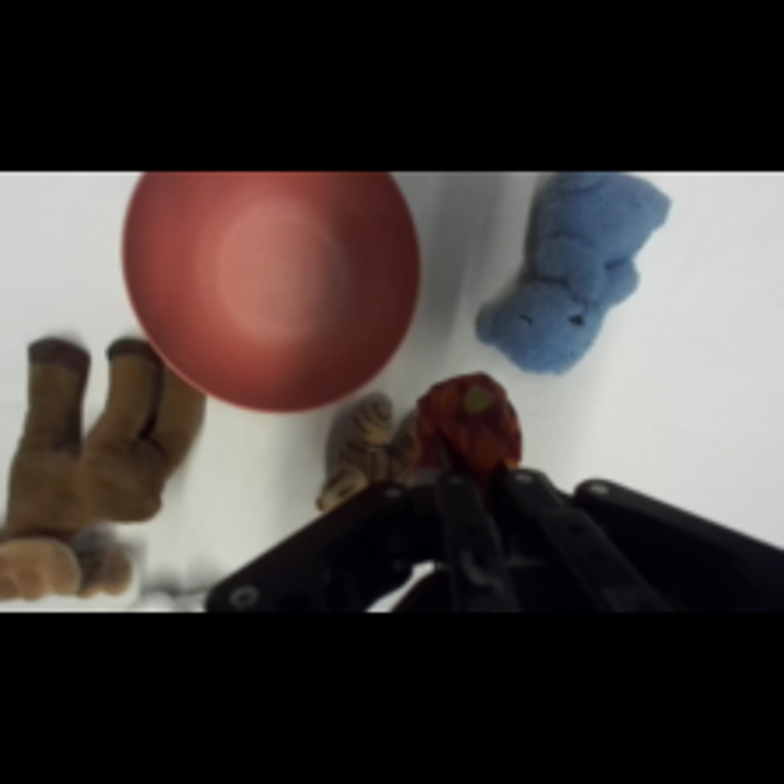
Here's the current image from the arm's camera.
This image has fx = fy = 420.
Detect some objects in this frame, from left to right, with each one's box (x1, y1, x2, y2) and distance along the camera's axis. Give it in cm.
1. brown stuffed animal: [0, 340, 206, 602], 28.6 cm
2. red bowl: [126, 172, 420, 413], 31.5 cm
3. striped tan stuffed toy: [318, 399, 416, 511], 32.8 cm
4. blue stuffed bear: [480, 172, 672, 374], 27.3 cm

